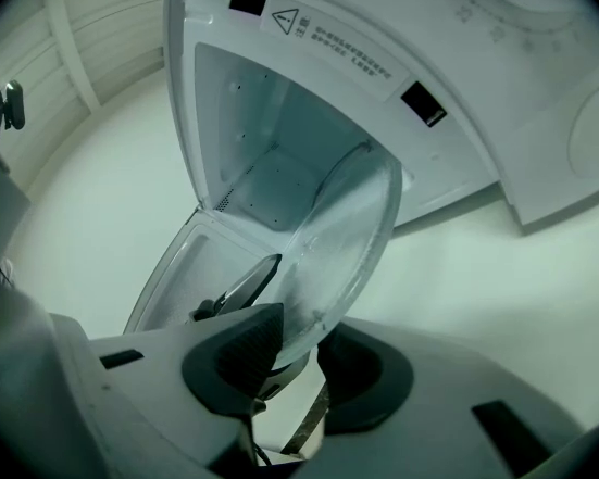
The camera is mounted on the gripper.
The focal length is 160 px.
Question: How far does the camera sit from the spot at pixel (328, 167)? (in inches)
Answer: 15.9 in.

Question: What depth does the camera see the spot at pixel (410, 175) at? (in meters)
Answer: 0.084 m.

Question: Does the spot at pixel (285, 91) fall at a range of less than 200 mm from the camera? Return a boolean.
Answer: False

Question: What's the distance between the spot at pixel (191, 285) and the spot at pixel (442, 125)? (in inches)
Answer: 14.5 in.

